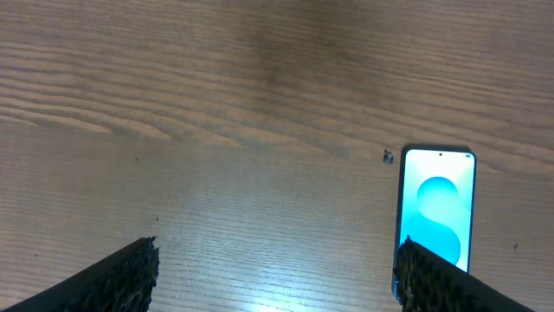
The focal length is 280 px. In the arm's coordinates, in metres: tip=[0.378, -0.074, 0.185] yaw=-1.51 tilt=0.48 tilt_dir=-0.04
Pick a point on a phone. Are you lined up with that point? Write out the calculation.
Phone: at (437, 165)
Spot straight below the gripper: (267, 194)
Offset right in the picture ≈ 0.171 m
Offset up in the picture ≈ 0.030 m
Picture right, in the arm's axes = (cos(yaw), sin(yaw)) = (cos(-1.51), sin(-1.51)) = (0.061, -0.998)
Picture up, in the arm's axes = (-sin(yaw), cos(yaw)) = (0.998, 0.061)
Move = offset right * picture right + offset up * picture up = 0.171 * (0.061, -0.998) + 0.030 * (0.998, 0.061) = (0.040, -0.169) m
Goal = tip + move = (0.378, -0.074) + (0.040, -0.169) = (0.418, -0.243) m
Length of the move = sqrt(0.040^2 + (-0.169)^2) = 0.174 m
Lined up (within 0.02 m)? 0.174 >= 0.02, so no
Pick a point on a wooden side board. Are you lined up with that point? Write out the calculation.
Wooden side board: at (270, 222)
Spot straight below the gripper: (267, 194)
Offset right in the picture ≈ 0.003 m
Offset up in the picture ≈ -0.029 m
Picture right, in the arm's axes = (cos(yaw), sin(yaw)) = (cos(-1.51), sin(-1.51)) = (0.061, -0.998)
Picture up, in the arm's axes = (-sin(yaw), cos(yaw)) = (0.998, 0.061)
Move = offset right * picture right + offset up * picture up = 0.003 * (0.061, -0.998) + (-0.029) * (0.998, 0.061) = (-0.029, -0.005) m
Goal = tip + move = (0.378, -0.074) + (-0.029, -0.005) = (0.349, -0.079) m
Length of the move = sqrt((-0.029)^2 + (-0.005)^2) = 0.029 m
Lined up (within 0.02 m)? 0.029 >= 0.02, so no
